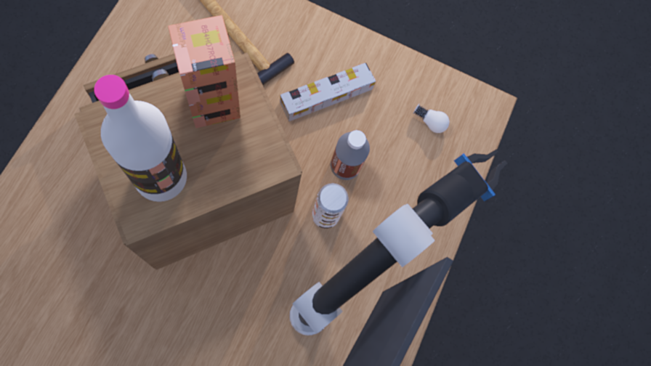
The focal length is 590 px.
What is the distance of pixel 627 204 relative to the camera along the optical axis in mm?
1938

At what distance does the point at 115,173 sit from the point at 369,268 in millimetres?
399

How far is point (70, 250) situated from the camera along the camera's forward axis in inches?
42.19

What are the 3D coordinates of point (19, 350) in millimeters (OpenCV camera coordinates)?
(-527, 288, 1017)

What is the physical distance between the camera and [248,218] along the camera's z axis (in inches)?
39.88

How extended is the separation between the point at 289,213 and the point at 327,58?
0.343 meters

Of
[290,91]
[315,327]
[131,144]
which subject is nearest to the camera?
[131,144]

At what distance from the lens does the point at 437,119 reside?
1174mm

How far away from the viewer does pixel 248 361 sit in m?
1.049

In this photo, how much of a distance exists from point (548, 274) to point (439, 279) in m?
1.360

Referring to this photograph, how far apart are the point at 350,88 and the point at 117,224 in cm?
54.1

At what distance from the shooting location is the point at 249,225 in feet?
3.516

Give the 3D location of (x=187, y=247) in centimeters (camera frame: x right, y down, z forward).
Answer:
(-23.8, 11.0, 101.5)

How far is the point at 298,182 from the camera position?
936 millimetres

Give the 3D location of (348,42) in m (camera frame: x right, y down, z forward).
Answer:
(0.048, -0.297, 1.249)

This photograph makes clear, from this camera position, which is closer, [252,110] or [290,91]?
[252,110]

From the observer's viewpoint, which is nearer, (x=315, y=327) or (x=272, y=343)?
(x=315, y=327)

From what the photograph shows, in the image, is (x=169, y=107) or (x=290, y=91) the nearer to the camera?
(x=169, y=107)

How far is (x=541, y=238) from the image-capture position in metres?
1.875

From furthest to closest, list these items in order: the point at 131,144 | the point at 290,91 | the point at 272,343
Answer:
the point at 290,91
the point at 272,343
the point at 131,144

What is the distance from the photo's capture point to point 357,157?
105.5 cm

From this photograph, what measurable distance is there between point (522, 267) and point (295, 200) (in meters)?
1.068

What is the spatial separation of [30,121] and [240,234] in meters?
1.068
